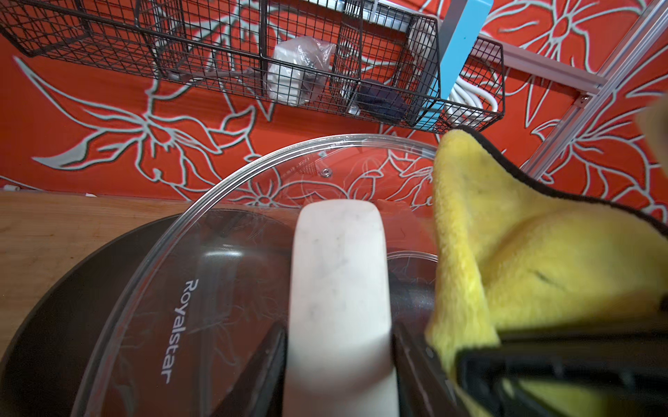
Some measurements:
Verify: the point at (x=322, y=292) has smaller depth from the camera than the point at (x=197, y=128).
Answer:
yes
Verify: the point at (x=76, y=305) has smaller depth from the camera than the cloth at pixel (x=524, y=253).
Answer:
no
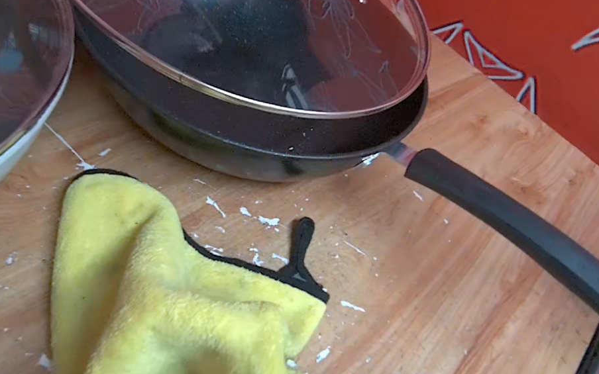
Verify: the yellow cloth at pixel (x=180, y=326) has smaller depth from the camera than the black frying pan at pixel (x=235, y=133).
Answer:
yes
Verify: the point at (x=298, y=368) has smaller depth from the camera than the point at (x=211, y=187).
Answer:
yes
